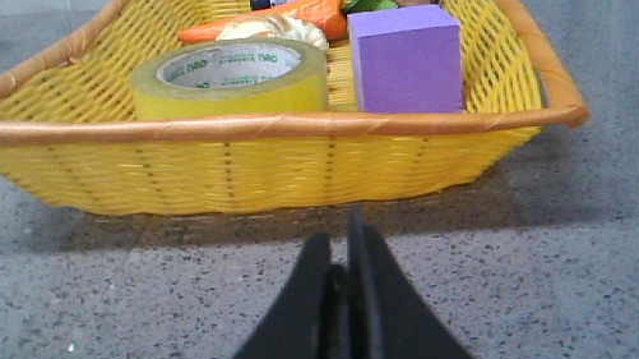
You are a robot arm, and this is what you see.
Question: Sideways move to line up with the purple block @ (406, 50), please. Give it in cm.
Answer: Just about 4 cm right.

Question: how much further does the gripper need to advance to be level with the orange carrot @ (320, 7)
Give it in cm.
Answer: Looks like 42 cm.

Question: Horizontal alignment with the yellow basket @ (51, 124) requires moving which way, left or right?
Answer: Left, that's it.

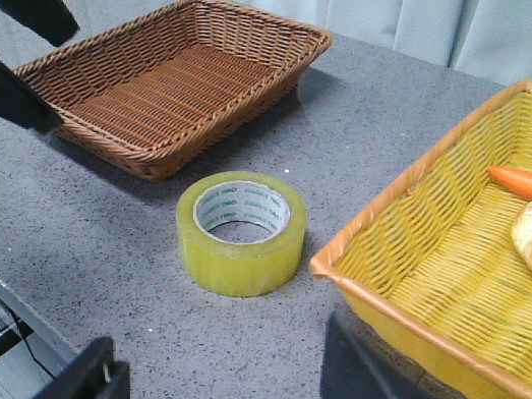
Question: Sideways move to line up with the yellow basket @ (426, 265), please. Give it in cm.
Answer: Just about 17 cm right.

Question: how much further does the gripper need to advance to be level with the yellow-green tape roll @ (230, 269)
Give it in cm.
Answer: Looks like 26 cm.

